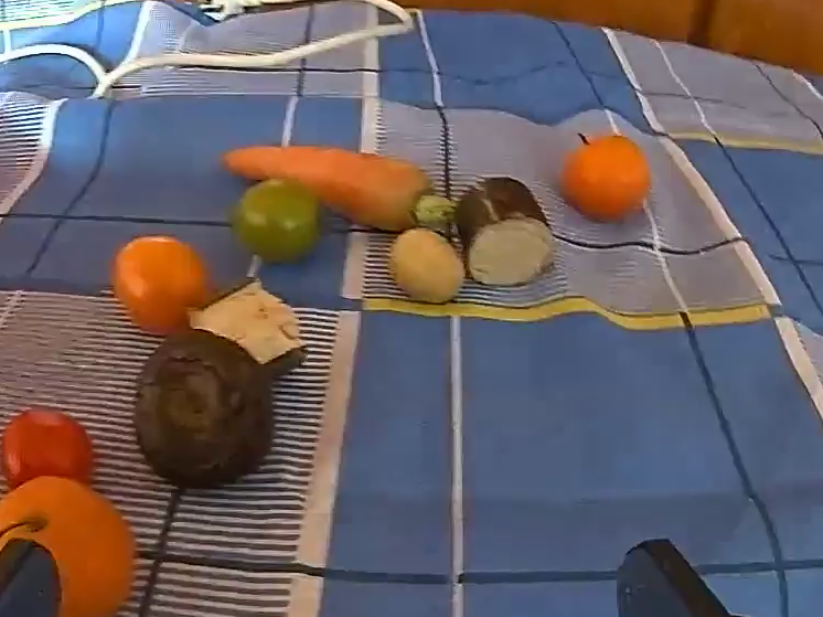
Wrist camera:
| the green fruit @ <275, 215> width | 3 centimeters |
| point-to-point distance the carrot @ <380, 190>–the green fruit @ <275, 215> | 4 centimeters |
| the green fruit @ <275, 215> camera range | 26 centimeters |
